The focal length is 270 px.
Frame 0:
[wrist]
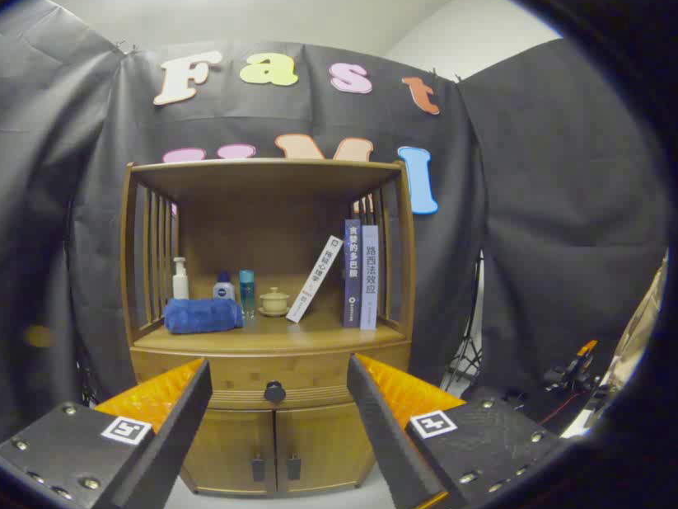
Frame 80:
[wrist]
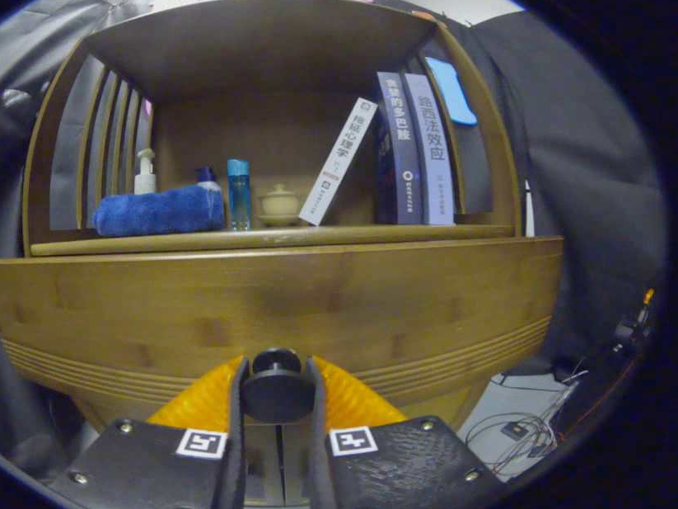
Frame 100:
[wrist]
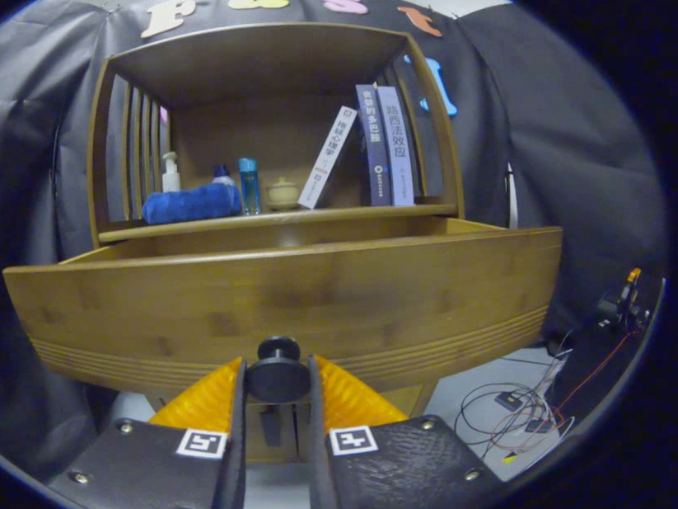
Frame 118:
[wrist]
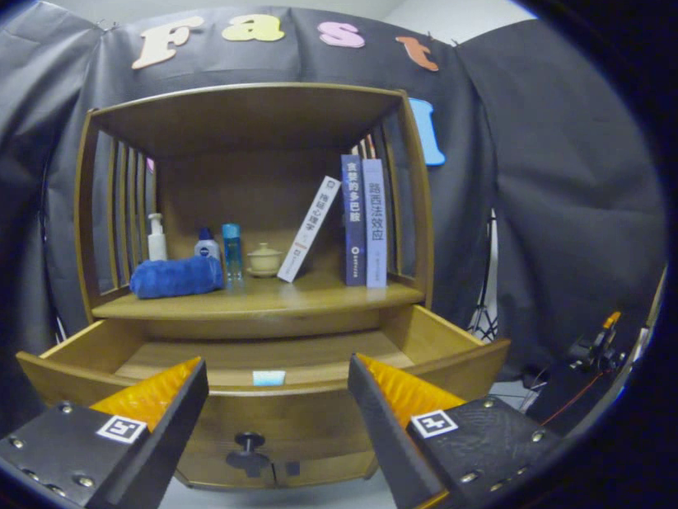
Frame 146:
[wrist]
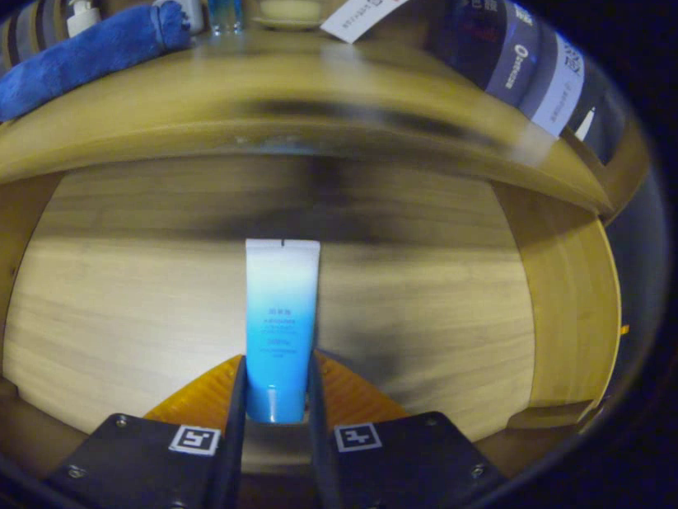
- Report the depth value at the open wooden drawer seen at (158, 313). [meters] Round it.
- The depth of the open wooden drawer seen at (158, 313) is 0.14 meters.
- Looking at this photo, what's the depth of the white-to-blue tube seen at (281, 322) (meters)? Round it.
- The photo places the white-to-blue tube seen at (281, 322) at a depth of 0.13 meters.
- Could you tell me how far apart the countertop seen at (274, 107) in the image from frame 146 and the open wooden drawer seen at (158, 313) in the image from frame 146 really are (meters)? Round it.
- Between the countertop seen at (274, 107) in the image from frame 146 and the open wooden drawer seen at (158, 313) in the image from frame 146, the distance is 0.16 meters.
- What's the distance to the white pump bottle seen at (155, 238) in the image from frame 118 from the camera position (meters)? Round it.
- From the lens, the white pump bottle seen at (155, 238) in the image from frame 118 is about 0.52 meters away.
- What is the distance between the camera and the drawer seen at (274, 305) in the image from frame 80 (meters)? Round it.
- The distance between the lens and the drawer seen at (274, 305) in the image from frame 80 is 0.19 meters.
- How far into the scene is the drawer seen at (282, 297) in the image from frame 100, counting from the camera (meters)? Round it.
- The range from the camera to the drawer seen at (282, 297) in the image from frame 100 is 0.16 meters.
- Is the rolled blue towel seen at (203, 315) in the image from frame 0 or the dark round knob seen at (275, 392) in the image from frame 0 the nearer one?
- The nearer to the camera, of the rolled blue towel seen at (203, 315) in the image from frame 0 and the dark round knob seen at (275, 392) in the image from frame 0, is the dark round knob.
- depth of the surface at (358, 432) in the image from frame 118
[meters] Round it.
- From the lens, the surface at (358, 432) in the image from frame 118 is about 0.20 meters away.
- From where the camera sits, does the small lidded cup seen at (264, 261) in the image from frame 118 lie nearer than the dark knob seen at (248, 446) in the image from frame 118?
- no
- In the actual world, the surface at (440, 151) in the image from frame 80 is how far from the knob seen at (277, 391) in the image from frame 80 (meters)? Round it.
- The surface at (440, 151) in the image from frame 80 and the knob seen at (277, 391) in the image from frame 80 sit about 0.35 meters from each other.
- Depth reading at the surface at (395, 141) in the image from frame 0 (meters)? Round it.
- The surface at (395, 141) in the image from frame 0 lies at roughly 1.01 meters from the camera.
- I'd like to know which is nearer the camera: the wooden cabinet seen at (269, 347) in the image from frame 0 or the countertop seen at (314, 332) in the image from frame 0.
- Comparing how far the wooden cabinet seen at (269, 347) in the image from frame 0 and the countertop seen at (314, 332) in the image from frame 0 are from the camera, the nearer is the wooden cabinet.
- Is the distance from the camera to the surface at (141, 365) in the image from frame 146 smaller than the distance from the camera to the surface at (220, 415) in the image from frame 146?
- no
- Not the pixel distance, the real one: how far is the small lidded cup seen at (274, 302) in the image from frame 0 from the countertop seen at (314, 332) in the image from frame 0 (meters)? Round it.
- Measured in 3D, the distance from the small lidded cup seen at (274, 302) in the image from frame 0 to the countertop seen at (314, 332) in the image from frame 0 is 0.17 meters.
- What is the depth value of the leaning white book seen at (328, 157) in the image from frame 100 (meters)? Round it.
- The camera is separated from the leaning white book seen at (328, 157) in the image from frame 100 by 0.50 meters.
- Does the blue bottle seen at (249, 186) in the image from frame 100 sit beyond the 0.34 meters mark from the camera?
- yes
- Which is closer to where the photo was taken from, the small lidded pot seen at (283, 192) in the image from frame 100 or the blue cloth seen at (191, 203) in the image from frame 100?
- Of the two, the small lidded pot seen at (283, 192) in the image from frame 100 and the blue cloth seen at (191, 203) in the image from frame 100, the one nearest the camera is the blue cloth.
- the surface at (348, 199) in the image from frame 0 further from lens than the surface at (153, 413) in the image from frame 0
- yes
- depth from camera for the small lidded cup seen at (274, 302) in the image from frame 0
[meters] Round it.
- Measured from the camera, the small lidded cup seen at (274, 302) in the image from frame 0 is 0.69 meters away.
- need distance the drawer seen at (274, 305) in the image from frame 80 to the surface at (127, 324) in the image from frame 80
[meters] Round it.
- The segment joining the drawer seen at (274, 305) in the image from frame 80 and the surface at (127, 324) in the image from frame 80 has a length of 0.12 meters.
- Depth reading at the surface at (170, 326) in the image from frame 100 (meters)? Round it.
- The depth of the surface at (170, 326) in the image from frame 100 is 0.15 meters.
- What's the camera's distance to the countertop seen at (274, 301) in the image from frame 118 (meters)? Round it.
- The camera is separated from the countertop seen at (274, 301) in the image from frame 118 by 0.40 meters.
